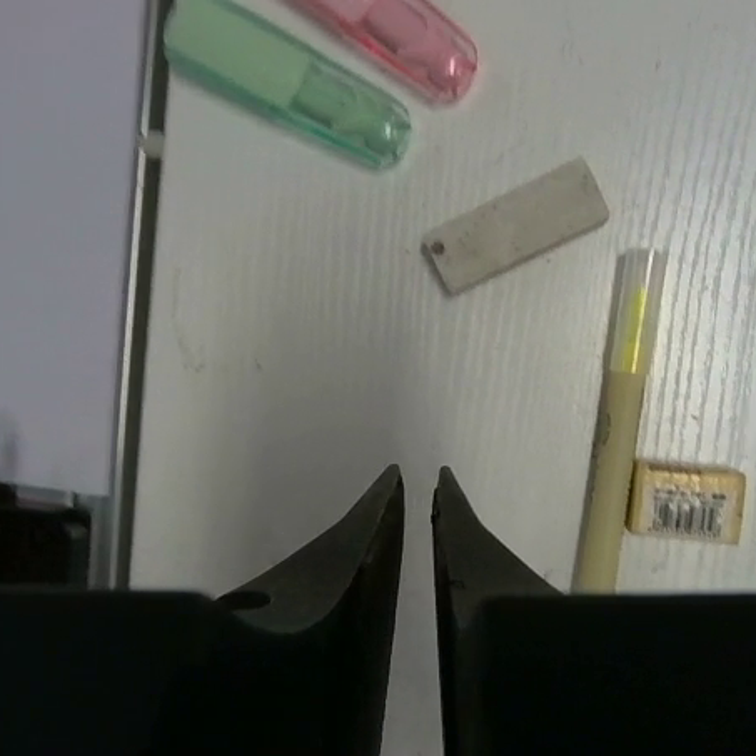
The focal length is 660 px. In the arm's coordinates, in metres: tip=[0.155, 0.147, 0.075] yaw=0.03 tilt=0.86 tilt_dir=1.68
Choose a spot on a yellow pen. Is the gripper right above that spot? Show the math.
Yellow pen: pixel (641, 267)
Where the gripper would land: (444, 454)
Error right in the image ≈ 0.062 m
Error up in the image ≈ 0.060 m
Image right, in the arm's axes = (cos(yaw), sin(yaw)) = (cos(0.03), sin(0.03)) = (1.000, 0.030)
Image up, in the arm's axes = (-sin(yaw), cos(yaw)) = (-0.030, 1.000)
Move = error right × image right + error up × image up = 0.062 × (1.000, 0.030) + 0.060 × (-0.030, 1.000) = (0.060, 0.062) m
Target = tip + move = (0.155, 0.147) + (0.060, 0.062) = (0.215, 0.209) m
Distance to move = √(0.060² + 0.062²) = 0.086 m
Lined up (within 0.02 m)? 0.086 ≥ 0.02, so no
